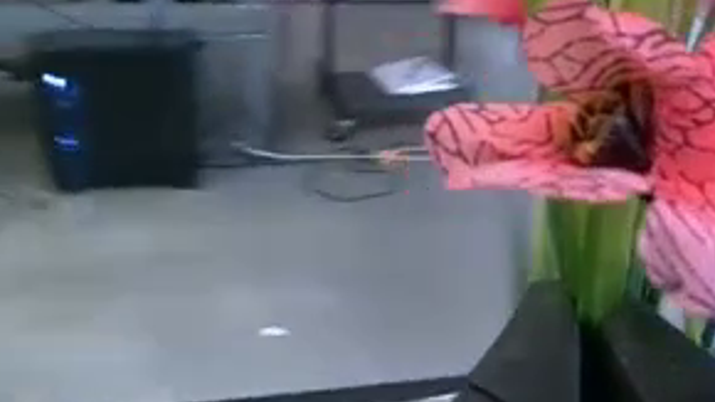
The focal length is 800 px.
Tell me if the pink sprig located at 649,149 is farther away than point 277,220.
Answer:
No.
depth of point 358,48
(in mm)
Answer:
3567 millimeters.
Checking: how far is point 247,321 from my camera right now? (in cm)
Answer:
213.1 centimeters.
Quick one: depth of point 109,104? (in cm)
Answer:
264.1 centimeters.
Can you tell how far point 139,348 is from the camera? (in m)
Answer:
2.041 meters.
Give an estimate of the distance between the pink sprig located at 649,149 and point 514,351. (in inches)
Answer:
1.3 inches.
